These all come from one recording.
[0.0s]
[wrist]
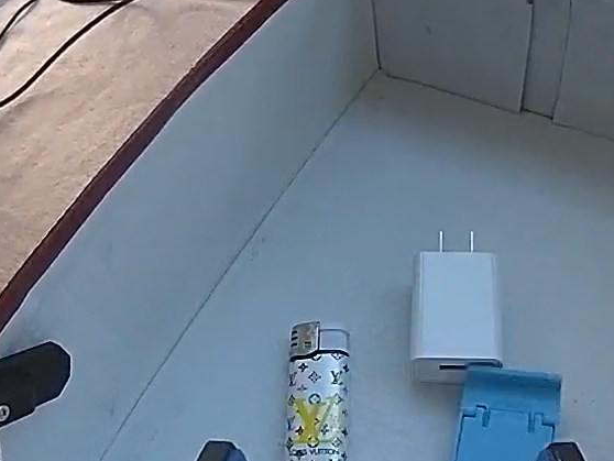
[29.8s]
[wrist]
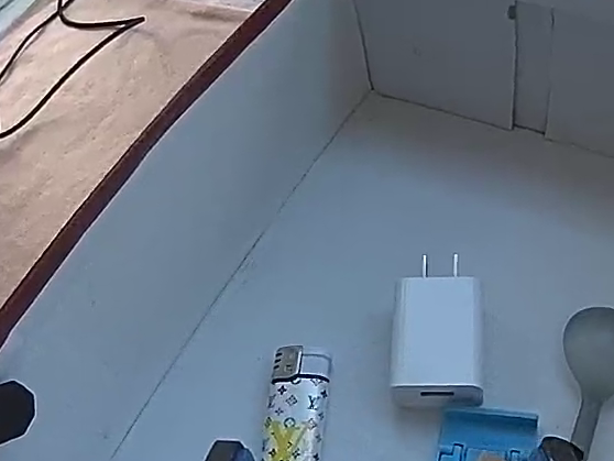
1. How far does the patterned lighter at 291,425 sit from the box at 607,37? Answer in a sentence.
My estimate is 20.5 cm.
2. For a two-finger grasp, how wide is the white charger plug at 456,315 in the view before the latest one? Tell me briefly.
Around 3.4 cm across.
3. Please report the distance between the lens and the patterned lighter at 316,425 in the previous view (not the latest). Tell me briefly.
About 24.6 cm from the camera.
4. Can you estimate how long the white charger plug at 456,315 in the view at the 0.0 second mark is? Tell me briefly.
Somewhere around 5.1 cm.
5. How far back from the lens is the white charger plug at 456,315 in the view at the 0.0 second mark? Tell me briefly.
Somewhere near 25.3 cm.
